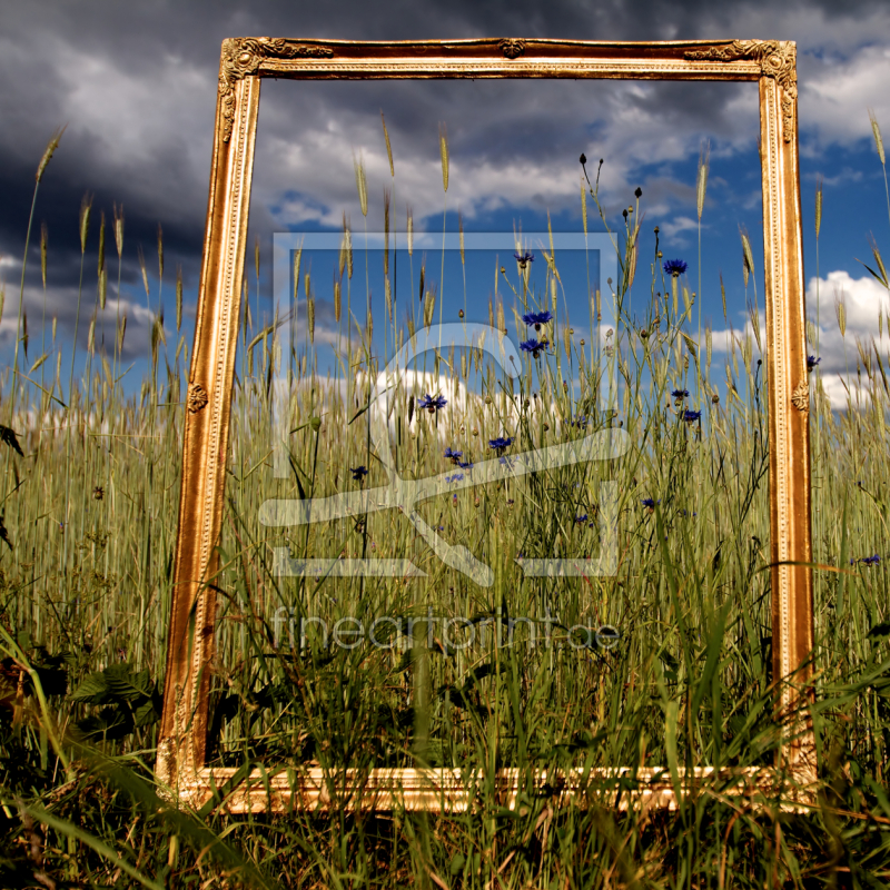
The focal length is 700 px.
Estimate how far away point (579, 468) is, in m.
0.92
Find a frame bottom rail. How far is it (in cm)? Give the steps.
Position in the image: (491, 784)
Opposite edges: (175, 793), (811, 784)
Apparent size = √((811 − 175)² + (793 − 784)²) = 636 px
True size ≈ 60.0 cm
Distance = focal length × true size ÷ apparent size = 700 × 60.0 ÷ 636 = 66.0 cm
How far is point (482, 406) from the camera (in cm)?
106.3
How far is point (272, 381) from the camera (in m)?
1.01
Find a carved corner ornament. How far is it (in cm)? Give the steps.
Position in the image: (250, 62)
Opposite edges: (219, 90), (309, 43)
Apparent size = √((309 − 219)² + (90 − 43)²) = 102 px
True size ≈ 11.7 cm
Distance = focal length × true size ÷ apparent size = 700 × 11.7 ÷ 102 = 80.3 cm
